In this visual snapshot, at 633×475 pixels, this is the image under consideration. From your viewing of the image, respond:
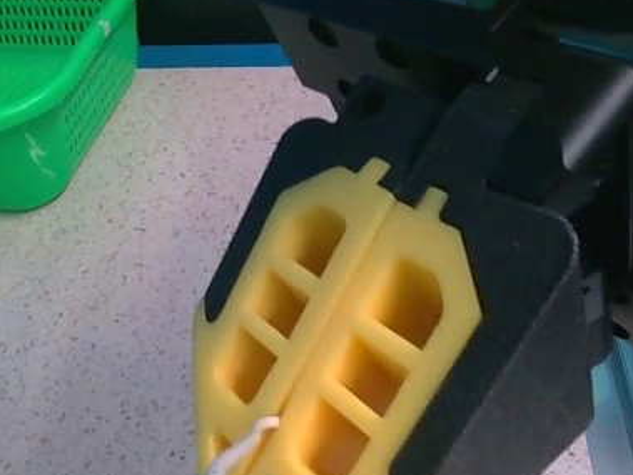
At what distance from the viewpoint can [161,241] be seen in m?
0.410

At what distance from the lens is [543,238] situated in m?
0.083

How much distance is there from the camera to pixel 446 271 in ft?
0.289

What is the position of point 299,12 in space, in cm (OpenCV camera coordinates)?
(-0.3, -4.0, 12.0)

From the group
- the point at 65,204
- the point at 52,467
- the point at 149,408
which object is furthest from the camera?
the point at 65,204

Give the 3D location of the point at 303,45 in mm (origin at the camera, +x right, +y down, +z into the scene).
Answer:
(-3, -36, 127)

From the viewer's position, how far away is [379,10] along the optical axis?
11.2 cm

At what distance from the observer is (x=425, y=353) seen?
87 millimetres

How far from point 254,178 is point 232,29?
21.1 cm

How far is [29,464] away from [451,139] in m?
0.286

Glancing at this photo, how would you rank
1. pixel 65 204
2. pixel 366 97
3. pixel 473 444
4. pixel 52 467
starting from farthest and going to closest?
1. pixel 65 204
2. pixel 52 467
3. pixel 366 97
4. pixel 473 444

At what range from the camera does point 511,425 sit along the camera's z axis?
90 mm

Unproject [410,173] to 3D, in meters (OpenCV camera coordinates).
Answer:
(0.013, -0.009, 0.097)

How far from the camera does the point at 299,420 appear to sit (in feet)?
0.309

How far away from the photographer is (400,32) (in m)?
0.107

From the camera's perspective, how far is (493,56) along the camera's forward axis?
0.097m

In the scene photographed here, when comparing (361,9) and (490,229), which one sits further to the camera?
(361,9)

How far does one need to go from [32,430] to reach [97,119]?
0.248 metres

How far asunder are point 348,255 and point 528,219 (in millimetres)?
25

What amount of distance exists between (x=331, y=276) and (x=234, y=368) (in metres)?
0.024

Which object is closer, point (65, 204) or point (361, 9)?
point (361, 9)

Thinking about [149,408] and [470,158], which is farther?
[149,408]
